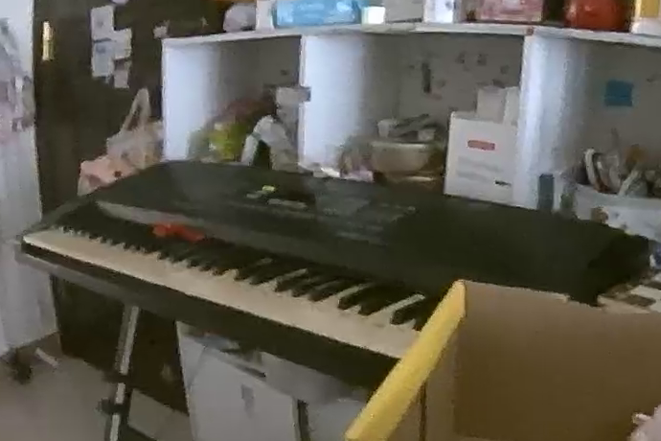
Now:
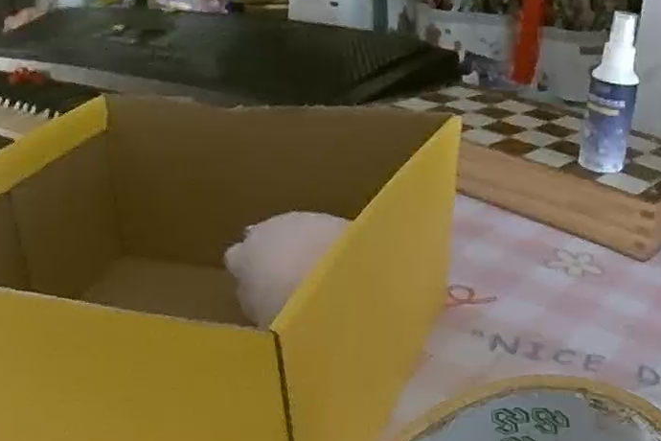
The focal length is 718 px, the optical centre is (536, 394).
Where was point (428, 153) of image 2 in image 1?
out of view
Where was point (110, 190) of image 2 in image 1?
[457, 373]
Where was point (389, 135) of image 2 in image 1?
out of view
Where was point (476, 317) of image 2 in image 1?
out of view
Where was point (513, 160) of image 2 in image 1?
out of view
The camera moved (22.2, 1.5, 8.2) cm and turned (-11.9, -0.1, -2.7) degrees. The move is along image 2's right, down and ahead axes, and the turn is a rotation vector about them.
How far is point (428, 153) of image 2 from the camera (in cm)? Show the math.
In image 1: out of view, so can't triangulate
Estimated depth ≈ 30.4 cm
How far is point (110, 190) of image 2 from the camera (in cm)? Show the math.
In image 1: (457, 373)
Lens distortion: too large to triangulate
Estimated depth ≈ 38.5 cm
